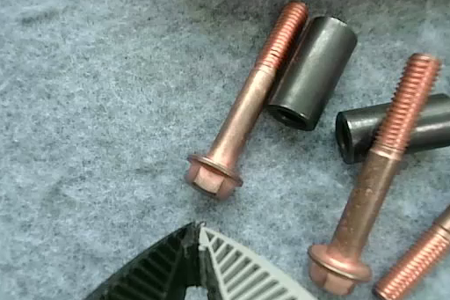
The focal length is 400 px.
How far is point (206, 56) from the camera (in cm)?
14.6
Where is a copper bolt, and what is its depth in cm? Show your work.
Location: (337, 267)
Edges: (330, 292), (401, 78)
Size in the image = √((401 - 330)² + (292 - 78)²) = 225 px
Actual size ≈ 6.7 cm
Distance = focal length × actual size / size in the image = 400 × 6.7 / 225 = 11.9 cm
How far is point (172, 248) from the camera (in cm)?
11.7
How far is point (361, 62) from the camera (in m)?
0.14
